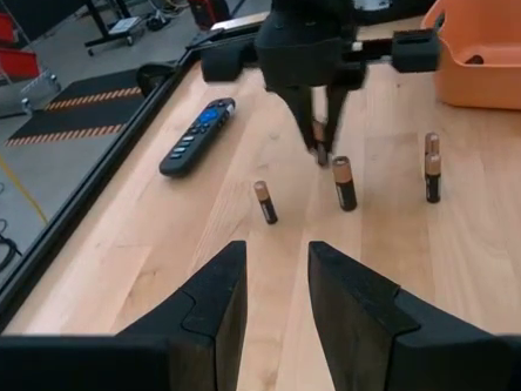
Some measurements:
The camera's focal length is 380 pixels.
Q1. If this image were rotated 180 degrees, on which side of the dark battery at pixel 433,157 would the remote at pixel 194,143 be, left or right?
A1. right

Q2. If a robot cleared objects in order of distance from the camera, farthest first, would the remote be cleared before the black-and-copper battery at pixel 343,168?
A2. yes

Q3. Supposing the image were spun a quarter turn four times, would the remote lie to the right or left of the black-and-copper battery at pixel 343,168?
A3. left

Q4. In standard pixel coordinates, does the black-and-copper battery at pixel 343,168 have a larger x-coordinate than the dark battery at pixel 433,157?
A4. no

Q5. Is the sign of range_to(the remote) minus range_to(the black-and-copper battery at pixel 343,168) negative or positive?
A5. positive

